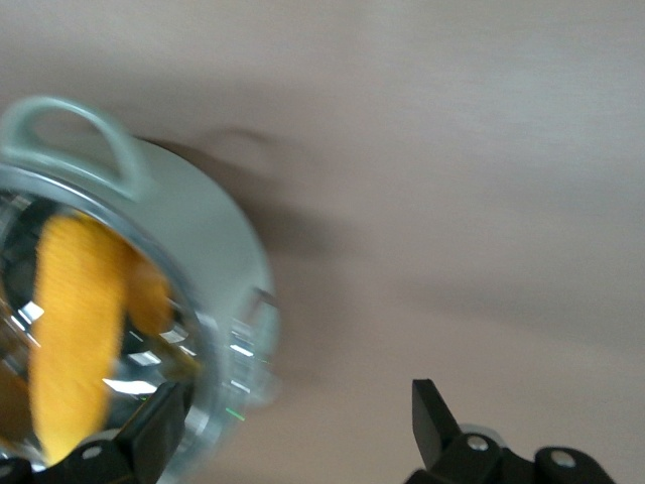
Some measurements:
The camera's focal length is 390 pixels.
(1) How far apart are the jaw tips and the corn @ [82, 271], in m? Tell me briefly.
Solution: Estimated at 0.154 m.
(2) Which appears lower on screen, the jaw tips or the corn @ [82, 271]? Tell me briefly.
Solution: In the picture, the jaw tips appear lower than the corn @ [82, 271].
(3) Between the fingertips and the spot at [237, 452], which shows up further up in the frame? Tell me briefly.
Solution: The fingertips are further up in the frame.
